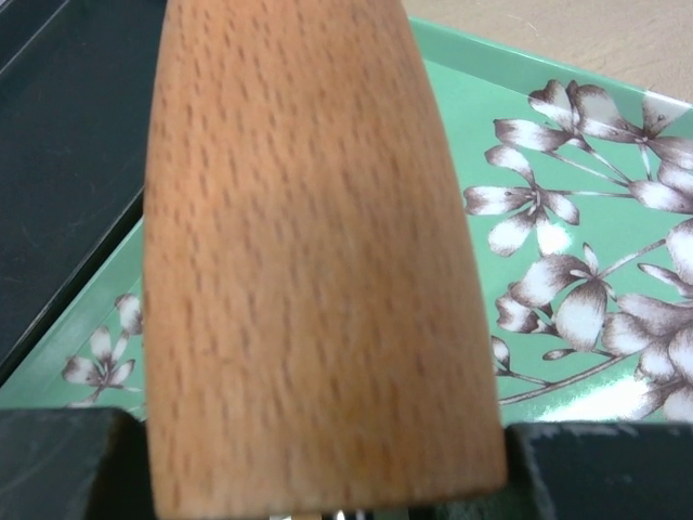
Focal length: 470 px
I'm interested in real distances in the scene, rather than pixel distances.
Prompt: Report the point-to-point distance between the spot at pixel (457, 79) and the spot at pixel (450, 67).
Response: about 0.009 m

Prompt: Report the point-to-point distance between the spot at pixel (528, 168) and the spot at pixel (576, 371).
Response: about 0.097 m

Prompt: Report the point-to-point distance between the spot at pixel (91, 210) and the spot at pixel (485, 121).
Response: about 0.239 m

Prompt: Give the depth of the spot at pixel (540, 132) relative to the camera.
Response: about 0.237 m

